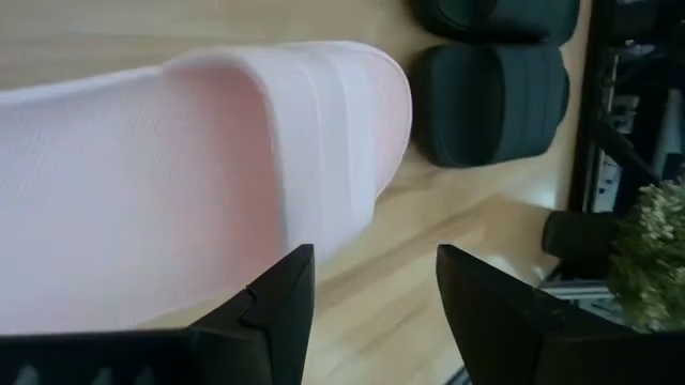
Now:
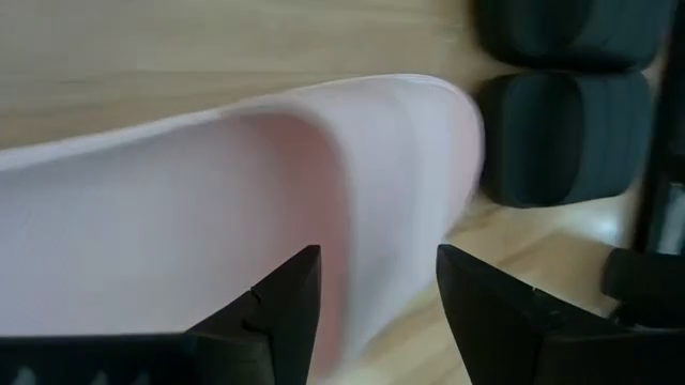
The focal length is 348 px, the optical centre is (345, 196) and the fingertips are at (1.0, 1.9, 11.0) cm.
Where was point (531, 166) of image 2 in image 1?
[462, 128]
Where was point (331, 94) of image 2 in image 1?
[266, 52]
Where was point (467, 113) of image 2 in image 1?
[394, 76]
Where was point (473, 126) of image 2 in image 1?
[401, 88]
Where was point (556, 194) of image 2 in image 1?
[486, 154]
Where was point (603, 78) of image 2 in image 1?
[518, 48]
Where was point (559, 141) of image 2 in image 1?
[484, 105]
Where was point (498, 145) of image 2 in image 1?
[430, 110]
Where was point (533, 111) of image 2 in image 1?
[460, 78]
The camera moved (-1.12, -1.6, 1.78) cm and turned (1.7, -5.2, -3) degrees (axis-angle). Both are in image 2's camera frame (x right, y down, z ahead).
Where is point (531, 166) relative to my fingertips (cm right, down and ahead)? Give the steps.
Match in image 1: (462, 128)
Lens distortion: small
With the camera's turn undone = (462, 128) rotated by (-1.7, 5.2, 3) degrees = (501, 144)
Shift in x = 501 - 531 = -30 px
Pixels from centre = 501 - 345 = 156 px
Depth = (focal length * move right - pixels from centre * move ahead) / shift = (348 * (-1.12) - 156 * 1.78) / (-30) = (-389.76 - 277.68) / (-30) = -667.44 / (-30) = 22.2 cm
Right of the camera = (x - centre x) * depth / focal length = (531 - 345) * 22.2 / 348 = 11.9 cm
Down from the camera = (y - centre y) * depth / focal length = (166 - 196) * 22.2 / 348 = -1.9 cm
From the fingertips = (right, down, depth) - fingertips = (11.9, -1.9, 22.2) - (1.0, 1.9, 11.0) = (10.9, -3.8, 11.2) cm
Would closing now pinch that exact spot? no
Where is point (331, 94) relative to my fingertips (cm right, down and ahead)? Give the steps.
Match in image 1: (266, 52)
Lens distortion: small
With the camera's turn undone = (266, 52) rotated by (-1.7, 5.2, 3) degrees = (306, 63)
Shift in y = 63 - 94 = -31 px
Pixels from centre = 63 - 196 = -133 px
Depth = (focal length * move down - pixels from centre * move ahead) / shift = (348 * (-1.6) - (-133) * 1.78) / (-31) = (-556.8 - (-236.74)) / (-31) = -320.06 / (-31) = 10.3 cm
Right of the camera = (x - centre x) * depth / focal length = (331 - 345) * 10.3 / 348 = -0.4 cm
Down from the camera = (y - centre y) * depth / focal length = (94 - 196) * 10.3 / 348 = -3.0 cm
From the fingertips = (right, down, depth) - fingertips = (-0.4, -3.0, 10.3) - (1.0, 1.9, 11.0) = (-1.4, -4.9, -0.7) cm
Would closing now pinch that exact spot? no
